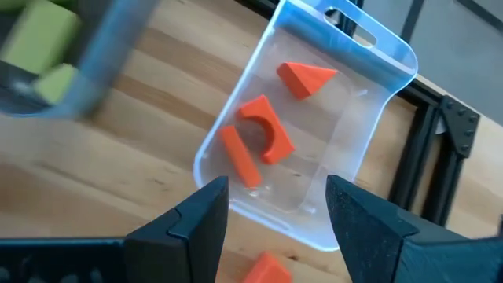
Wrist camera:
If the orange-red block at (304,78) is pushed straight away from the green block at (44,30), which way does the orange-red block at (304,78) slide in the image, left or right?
right
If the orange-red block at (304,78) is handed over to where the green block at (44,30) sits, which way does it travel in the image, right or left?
left
